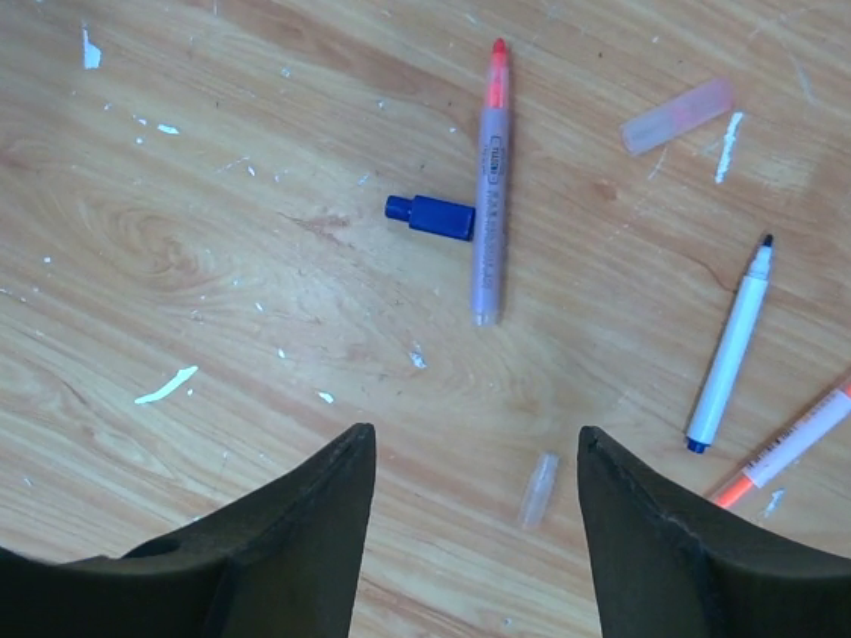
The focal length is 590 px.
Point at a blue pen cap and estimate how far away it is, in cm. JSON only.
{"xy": [432, 215], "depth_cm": 22.1}
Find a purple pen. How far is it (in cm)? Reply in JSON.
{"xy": [495, 114], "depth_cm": 21.5}
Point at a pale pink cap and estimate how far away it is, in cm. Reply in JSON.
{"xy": [701, 105], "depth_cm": 21.0}
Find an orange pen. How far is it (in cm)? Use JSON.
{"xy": [795, 440], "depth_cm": 22.8}
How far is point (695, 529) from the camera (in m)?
0.083
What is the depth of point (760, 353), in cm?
23.1
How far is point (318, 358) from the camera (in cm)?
24.7
